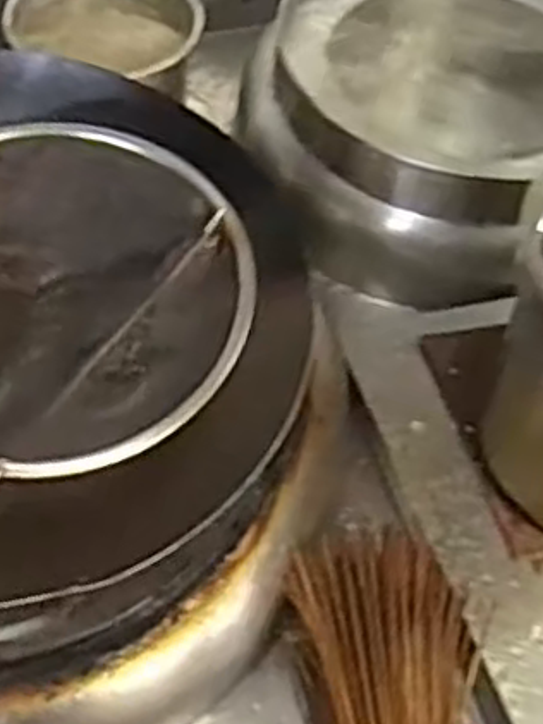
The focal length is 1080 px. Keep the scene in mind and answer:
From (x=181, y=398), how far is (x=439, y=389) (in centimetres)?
31.0

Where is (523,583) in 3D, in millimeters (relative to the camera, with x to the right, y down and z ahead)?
(169, 149, 767)

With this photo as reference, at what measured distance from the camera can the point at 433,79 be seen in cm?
97.8

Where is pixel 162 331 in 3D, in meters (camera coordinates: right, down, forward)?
(-0.064, -0.018, 0.629)

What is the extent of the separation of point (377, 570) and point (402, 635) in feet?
0.147

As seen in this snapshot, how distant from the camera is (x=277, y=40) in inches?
36.48

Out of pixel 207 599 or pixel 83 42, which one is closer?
pixel 207 599

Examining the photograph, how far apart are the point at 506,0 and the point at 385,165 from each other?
19.6 cm

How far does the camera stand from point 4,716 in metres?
0.633

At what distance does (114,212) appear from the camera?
67.7cm

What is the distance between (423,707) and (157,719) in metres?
0.164

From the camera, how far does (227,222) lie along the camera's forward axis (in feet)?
2.151

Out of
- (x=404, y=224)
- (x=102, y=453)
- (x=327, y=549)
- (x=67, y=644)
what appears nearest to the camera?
(x=102, y=453)

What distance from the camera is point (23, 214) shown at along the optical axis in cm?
66.6

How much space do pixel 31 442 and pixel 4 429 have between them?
19mm

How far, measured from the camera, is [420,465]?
80.6cm

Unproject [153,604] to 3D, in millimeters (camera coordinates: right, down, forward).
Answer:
(-72, 145, 657)

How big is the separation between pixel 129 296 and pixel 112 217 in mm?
61

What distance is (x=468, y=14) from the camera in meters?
0.960

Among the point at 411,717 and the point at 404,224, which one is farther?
the point at 404,224

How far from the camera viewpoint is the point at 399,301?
96.7 centimetres

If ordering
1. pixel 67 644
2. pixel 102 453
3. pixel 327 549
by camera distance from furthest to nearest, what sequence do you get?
pixel 327 549 → pixel 67 644 → pixel 102 453
